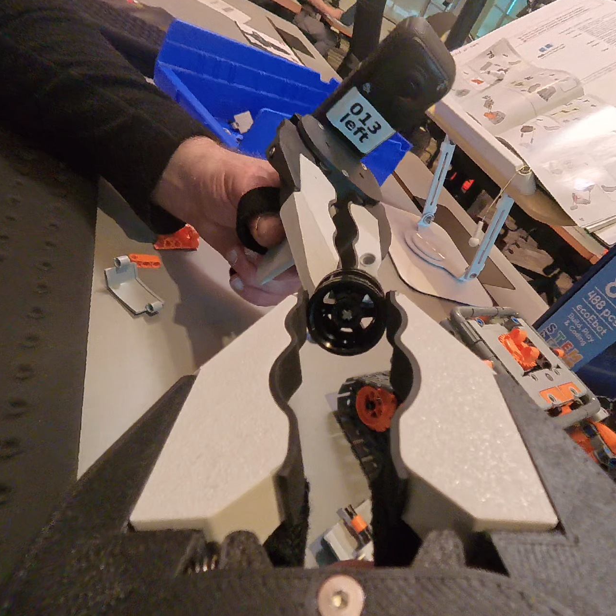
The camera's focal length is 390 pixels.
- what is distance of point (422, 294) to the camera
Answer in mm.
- Approx. 495 mm
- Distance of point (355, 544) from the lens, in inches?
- Approx. 9.0 in
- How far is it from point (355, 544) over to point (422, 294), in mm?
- Approx. 335 mm
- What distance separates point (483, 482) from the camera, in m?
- Approx. 0.064 m
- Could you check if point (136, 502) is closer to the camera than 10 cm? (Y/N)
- Y
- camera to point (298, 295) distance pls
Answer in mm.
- Approx. 129 mm
